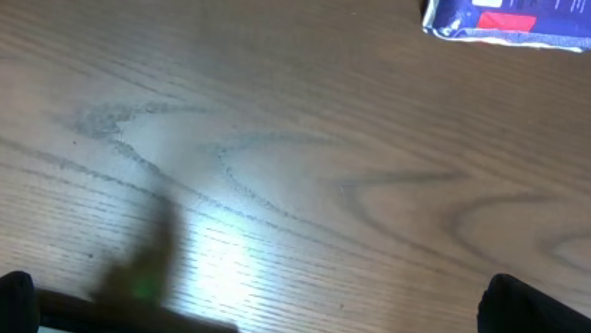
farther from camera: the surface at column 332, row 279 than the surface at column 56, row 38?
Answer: Yes.
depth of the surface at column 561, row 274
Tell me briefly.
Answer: 454 mm.
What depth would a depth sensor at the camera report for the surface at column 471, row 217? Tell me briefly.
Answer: About 420 mm.
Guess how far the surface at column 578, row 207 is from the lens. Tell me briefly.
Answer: Approximately 434 mm.
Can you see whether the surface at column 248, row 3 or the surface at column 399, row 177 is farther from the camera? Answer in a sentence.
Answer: The surface at column 399, row 177 lies farther out.
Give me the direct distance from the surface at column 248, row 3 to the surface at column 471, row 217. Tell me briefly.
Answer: Just about 261 mm.
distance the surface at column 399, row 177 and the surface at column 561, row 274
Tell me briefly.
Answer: Straight line: 190 mm.
